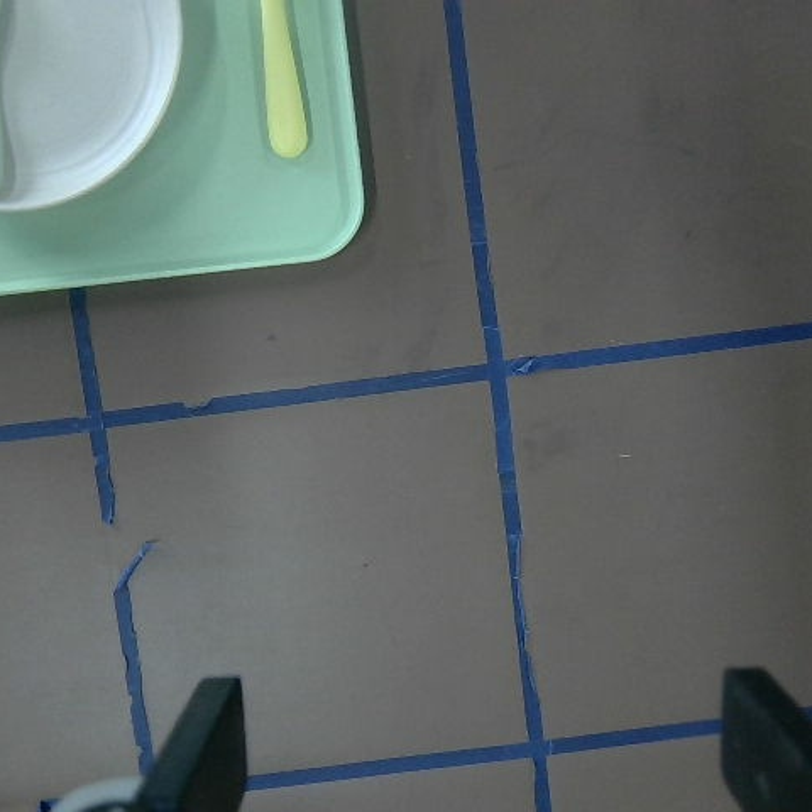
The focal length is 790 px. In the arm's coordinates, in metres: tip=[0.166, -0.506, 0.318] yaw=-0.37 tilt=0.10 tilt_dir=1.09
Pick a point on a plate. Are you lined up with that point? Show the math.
Plate: pixel (87, 66)
Where the gripper would land: (439, 499)
Gap right in the picture ~ -0.200 m
Gap up in the picture ~ 0.261 m
Picture right, in the arm's axes = (cos(yaw), sin(yaw)) = (cos(-0.37), sin(-0.37)) = (0.932, -0.362)
Picture up, in the arm's axes = (-sin(yaw), cos(yaw)) = (0.362, 0.932)
Move = gap right * picture right + gap up * picture up = -0.200 * (0.932, -0.362) + 0.261 * (0.362, 0.932) = (-0.092, 0.316) m
Target = tip + move = (0.166, -0.506) + (-0.092, 0.316) = (0.074, -0.190) m
Distance to move = sqrt((-0.092)**2 + 0.316**2) = 0.329 m
Lined up (within 0.02 m)? 0.329 >= 0.02, so no
